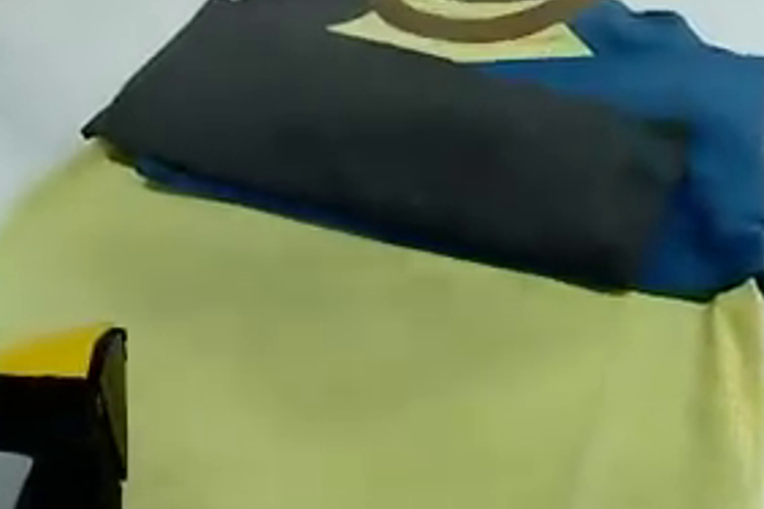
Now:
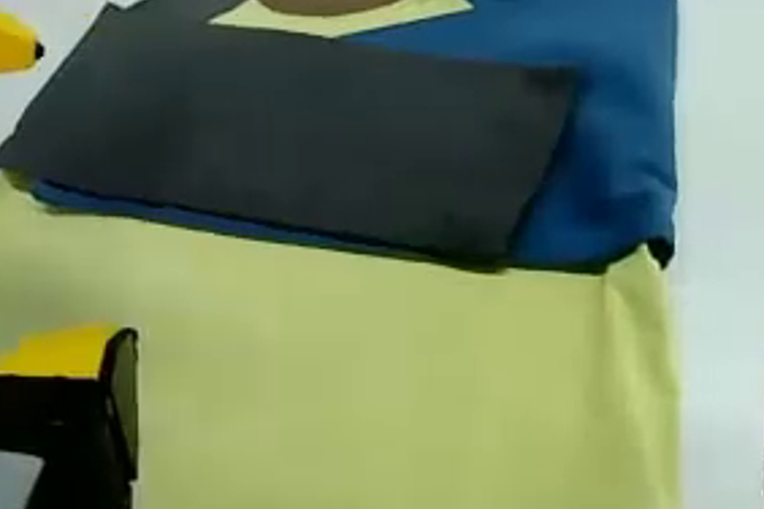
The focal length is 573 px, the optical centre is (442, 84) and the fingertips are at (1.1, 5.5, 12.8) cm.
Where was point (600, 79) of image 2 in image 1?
[709, 133]
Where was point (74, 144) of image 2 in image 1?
[184, 125]
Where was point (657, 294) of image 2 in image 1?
[760, 324]
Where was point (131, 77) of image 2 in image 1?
[245, 68]
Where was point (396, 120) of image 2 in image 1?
[524, 147]
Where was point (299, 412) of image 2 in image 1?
[412, 406]
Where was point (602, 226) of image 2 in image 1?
[711, 260]
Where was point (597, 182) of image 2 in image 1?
[706, 222]
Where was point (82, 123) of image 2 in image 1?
[194, 105]
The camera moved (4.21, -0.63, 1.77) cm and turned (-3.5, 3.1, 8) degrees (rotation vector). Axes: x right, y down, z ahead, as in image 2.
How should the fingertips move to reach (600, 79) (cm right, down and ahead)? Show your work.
In image 1: (709, 133)
Lens distortion: too large to triangulate
Depth ≈ 21.8 cm
Right of the camera = (x - centre x) × depth / focal length = (600 - 442) × 21.8 / 573 = 6.0 cm
Down from the camera = (y - centre y) × depth / focal length = (79 - 84) × 21.8 / 573 = -0.2 cm
From the fingertips = (right, down, depth) - fingertips = (6.0, -0.2, 21.8) - (1.1, 5.5, 12.8) = (4.9, -5.7, 9.0) cm
Is that point where the fingertips would close? no
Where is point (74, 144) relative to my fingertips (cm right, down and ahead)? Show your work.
In image 1: (184, 125)
Lens distortion: too large to triangulate
Depth ≈ 25.3 cm
Right of the camera ≈ -19.2 cm
Down from the camera ≈ 3.1 cm
From the fingertips = (right, down, depth) - fingertips = (-19.2, 3.1, 25.3) - (1.1, 5.5, 12.8) = (-20.3, -2.4, 12.5) cm
Is that point where the fingertips would close? no
